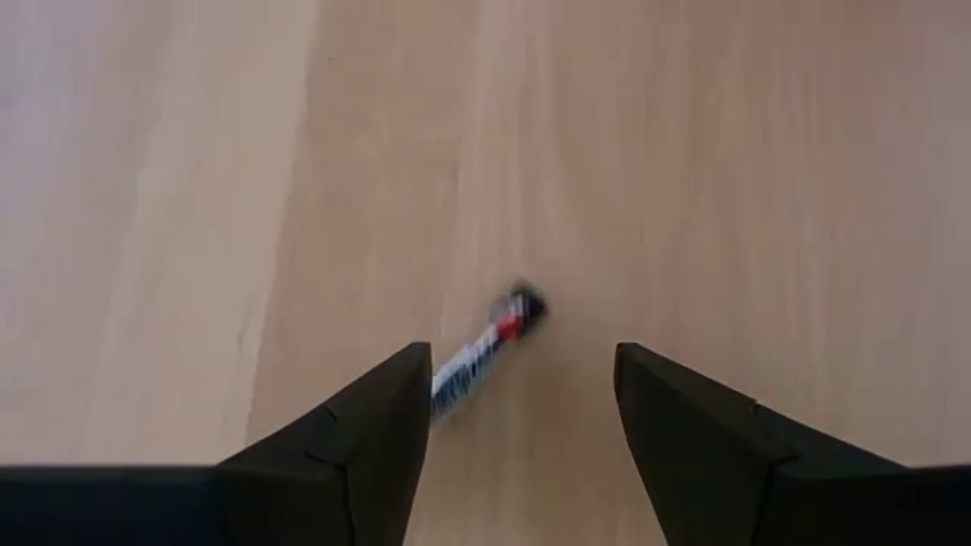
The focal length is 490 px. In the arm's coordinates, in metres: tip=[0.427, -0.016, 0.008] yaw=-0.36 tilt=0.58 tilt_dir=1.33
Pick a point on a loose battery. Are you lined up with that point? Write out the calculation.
Loose battery: pixel (483, 352)
Where the gripper would land: (534, 367)
Gap right in the picture ≈ -0.014 m
Gap up in the picture ≈ 0.004 m
Picture right, in the arm's axes = (cos(yaw), sin(yaw)) = (cos(-0.36), sin(-0.36)) = (0.936, -0.352)
Picture up, in the arm's axes = (-sin(yaw), cos(yaw)) = (0.352, 0.936)
Move = gap right * picture right + gap up * picture up = -0.014 * (0.936, -0.352) + 0.004 * (0.352, 0.936) = (-0.012, 0.009) m
New position = tip + move = (0.427, -0.016) + (-0.012, 0.009) = (0.415, -0.007) m
Distance to move = sqrt((-0.012)^2 + 0.009^2) = 0.015 m
Lined up (within 0.02 m)? 0.015 < 0.02, so yes
